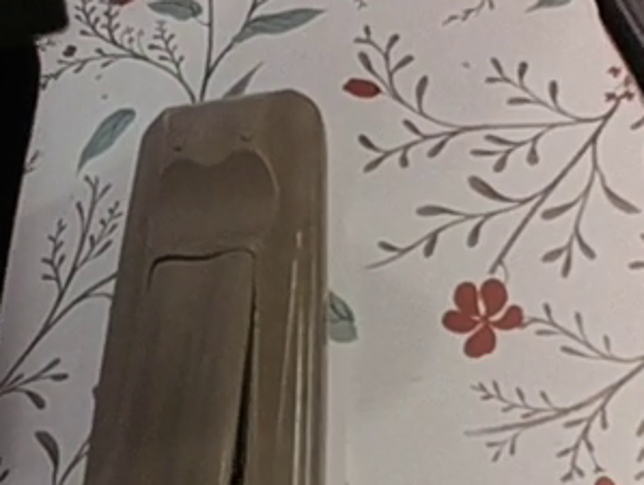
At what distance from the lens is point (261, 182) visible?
166 millimetres

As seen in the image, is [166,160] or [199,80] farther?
[199,80]

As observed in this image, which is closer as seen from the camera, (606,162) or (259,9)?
(606,162)

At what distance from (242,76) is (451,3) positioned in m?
0.07

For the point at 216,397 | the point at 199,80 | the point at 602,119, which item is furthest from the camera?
the point at 199,80

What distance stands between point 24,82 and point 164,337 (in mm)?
69

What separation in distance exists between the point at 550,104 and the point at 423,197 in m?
0.05

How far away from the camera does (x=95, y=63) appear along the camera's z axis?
0.24 metres

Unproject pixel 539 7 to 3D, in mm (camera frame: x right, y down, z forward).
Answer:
(70, -74, 219)

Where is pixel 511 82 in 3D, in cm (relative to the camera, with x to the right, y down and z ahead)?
(5.4, -4.5, 20.2)

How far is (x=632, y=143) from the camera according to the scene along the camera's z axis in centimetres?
18.4

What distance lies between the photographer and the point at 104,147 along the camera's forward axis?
21.4 cm

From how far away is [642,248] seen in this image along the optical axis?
0.546 feet

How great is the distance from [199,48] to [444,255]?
0.11 m

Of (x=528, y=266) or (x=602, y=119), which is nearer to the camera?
(x=528, y=266)

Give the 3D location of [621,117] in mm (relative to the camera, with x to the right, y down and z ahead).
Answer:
(82, -34, 189)

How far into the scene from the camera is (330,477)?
0.15 meters

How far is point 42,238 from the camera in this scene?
0.20 metres

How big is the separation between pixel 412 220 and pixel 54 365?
96 millimetres

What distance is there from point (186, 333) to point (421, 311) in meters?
0.06

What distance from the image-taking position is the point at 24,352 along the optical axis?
177 mm

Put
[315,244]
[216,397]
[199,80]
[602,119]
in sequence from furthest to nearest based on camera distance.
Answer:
[199,80] → [602,119] → [315,244] → [216,397]

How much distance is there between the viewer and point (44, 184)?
0.688 feet
